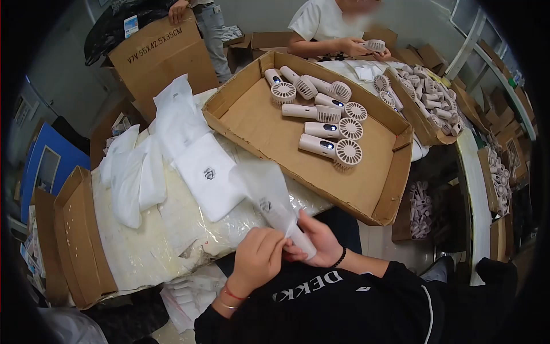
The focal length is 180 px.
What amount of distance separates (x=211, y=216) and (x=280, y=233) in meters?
0.16

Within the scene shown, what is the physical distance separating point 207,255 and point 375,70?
77.4cm

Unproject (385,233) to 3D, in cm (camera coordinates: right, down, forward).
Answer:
(78.1, 37.5, 101.4)

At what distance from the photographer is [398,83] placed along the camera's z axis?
0.40m

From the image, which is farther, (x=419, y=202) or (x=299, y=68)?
(x=419, y=202)

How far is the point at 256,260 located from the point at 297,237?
0.08 m

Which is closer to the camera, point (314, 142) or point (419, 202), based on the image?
point (314, 142)

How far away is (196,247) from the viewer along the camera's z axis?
324 mm

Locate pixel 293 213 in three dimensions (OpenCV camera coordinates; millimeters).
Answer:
(32, 56, 297)

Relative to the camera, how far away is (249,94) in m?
0.43

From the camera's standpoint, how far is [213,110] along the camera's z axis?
1.252 ft

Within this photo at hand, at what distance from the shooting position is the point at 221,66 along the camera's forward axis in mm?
966

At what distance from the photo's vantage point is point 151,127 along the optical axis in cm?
43.0

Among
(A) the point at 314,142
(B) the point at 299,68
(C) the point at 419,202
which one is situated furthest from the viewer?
(C) the point at 419,202

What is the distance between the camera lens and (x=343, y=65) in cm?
50.9

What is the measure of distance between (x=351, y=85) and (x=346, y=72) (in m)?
0.17

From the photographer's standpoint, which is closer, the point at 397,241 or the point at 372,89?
the point at 372,89

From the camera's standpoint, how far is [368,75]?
48.9 cm

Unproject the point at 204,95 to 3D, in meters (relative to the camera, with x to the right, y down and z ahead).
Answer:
(-0.206, -0.254, 0.450)

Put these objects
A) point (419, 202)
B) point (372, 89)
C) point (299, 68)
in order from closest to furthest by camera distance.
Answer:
point (299, 68) < point (372, 89) < point (419, 202)

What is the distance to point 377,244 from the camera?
3.285ft

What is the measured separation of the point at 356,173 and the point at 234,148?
0.29 metres

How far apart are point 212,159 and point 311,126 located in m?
0.24
